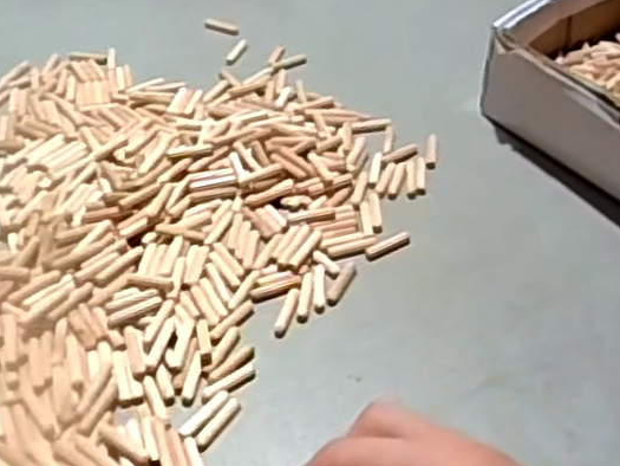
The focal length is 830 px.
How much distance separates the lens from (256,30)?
647 millimetres

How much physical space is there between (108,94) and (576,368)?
14.13 inches

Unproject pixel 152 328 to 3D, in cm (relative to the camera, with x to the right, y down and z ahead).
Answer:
(-8.0, 4.8, 43.4)

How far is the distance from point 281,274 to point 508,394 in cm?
13.5

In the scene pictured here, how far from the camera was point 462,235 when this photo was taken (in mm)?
488

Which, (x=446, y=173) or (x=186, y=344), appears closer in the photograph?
(x=186, y=344)

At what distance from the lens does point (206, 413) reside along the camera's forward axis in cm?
40.5

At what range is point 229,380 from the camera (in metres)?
0.420

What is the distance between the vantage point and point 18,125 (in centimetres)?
54.8

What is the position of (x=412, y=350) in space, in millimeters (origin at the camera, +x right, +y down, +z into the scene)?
(53, 59, 432)

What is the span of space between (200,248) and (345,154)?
0.381 feet

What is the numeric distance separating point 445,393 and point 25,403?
7.83 inches

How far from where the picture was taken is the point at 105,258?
46.3cm

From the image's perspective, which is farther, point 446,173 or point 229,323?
point 446,173

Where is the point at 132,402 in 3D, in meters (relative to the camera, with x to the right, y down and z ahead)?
(-0.084, 0.079, 0.407)

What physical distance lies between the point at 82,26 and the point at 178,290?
0.968ft

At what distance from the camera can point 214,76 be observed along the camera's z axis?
1.961ft

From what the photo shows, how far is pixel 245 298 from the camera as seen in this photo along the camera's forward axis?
45.3 cm

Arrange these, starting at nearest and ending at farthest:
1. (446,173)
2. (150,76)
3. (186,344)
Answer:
(186,344), (446,173), (150,76)

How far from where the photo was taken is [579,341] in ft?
1.423

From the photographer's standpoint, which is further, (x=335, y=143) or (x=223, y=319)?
(x=335, y=143)

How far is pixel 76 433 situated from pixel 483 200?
267mm

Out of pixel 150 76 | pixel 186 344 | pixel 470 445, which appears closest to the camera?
pixel 470 445
